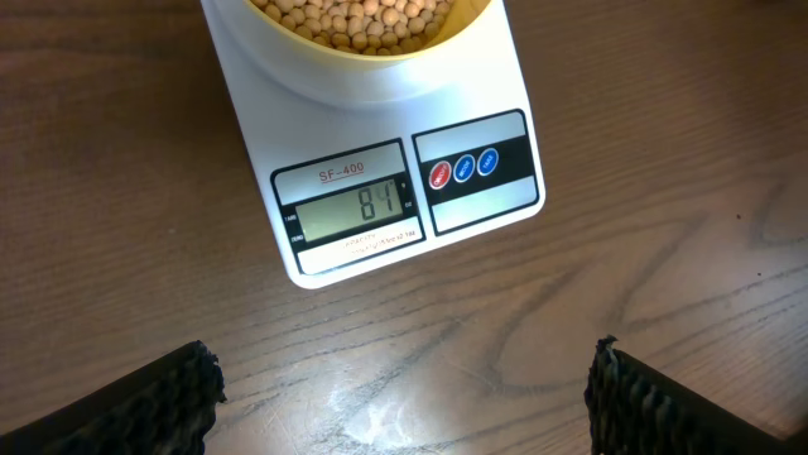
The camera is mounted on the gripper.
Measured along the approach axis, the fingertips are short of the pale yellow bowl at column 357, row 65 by 3.9 in.
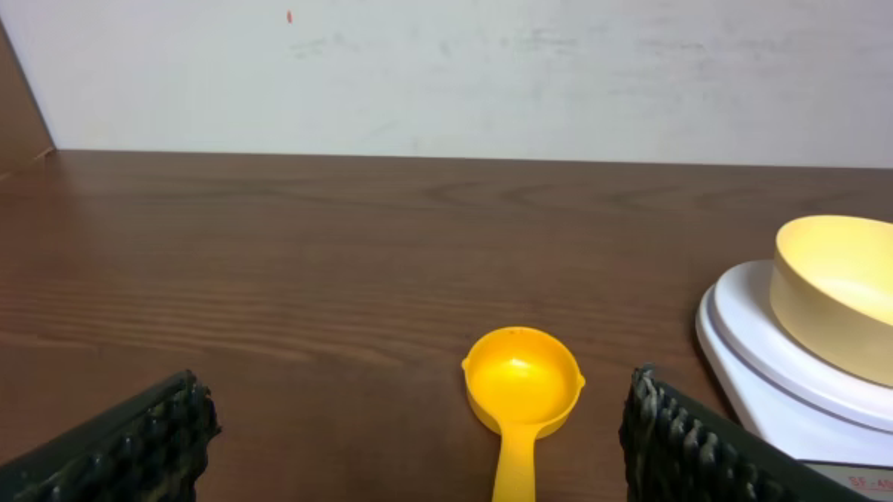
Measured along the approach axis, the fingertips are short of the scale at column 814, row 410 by 4.7 in.
